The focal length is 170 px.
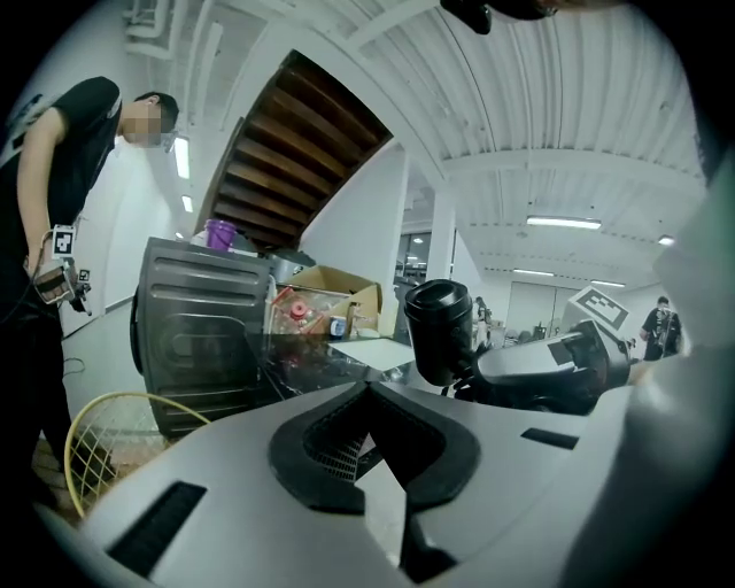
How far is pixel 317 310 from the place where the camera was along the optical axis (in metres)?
0.772

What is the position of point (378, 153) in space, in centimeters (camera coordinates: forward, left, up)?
(160.6, -12.5, 157.0)

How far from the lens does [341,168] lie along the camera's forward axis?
1.719 metres

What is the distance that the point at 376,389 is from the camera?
0.314ft

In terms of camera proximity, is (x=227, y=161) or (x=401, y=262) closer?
(x=227, y=161)

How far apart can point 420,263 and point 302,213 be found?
143.22 inches

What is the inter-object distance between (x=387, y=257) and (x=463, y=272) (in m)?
4.451

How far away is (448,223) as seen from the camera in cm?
200.1

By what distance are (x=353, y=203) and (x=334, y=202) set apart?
364 mm

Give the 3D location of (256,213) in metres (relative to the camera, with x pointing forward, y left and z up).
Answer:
(1.905, 1.429, 1.062)

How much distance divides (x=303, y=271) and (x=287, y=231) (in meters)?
1.507

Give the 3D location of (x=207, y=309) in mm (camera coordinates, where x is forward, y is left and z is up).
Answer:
(518, 603, -55)

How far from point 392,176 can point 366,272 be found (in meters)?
1.030

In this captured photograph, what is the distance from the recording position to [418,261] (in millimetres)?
4912

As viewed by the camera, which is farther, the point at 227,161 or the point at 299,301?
the point at 227,161

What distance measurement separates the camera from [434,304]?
0.547ft

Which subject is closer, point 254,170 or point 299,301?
point 299,301

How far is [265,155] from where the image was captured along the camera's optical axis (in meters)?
1.283

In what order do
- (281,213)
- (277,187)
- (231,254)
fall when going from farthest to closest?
(281,213), (277,187), (231,254)

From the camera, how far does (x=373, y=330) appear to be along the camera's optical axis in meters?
1.020

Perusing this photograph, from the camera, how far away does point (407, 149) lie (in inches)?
57.20

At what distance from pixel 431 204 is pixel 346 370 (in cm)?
447.1

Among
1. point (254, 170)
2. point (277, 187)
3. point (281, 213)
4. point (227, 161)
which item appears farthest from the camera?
point (281, 213)
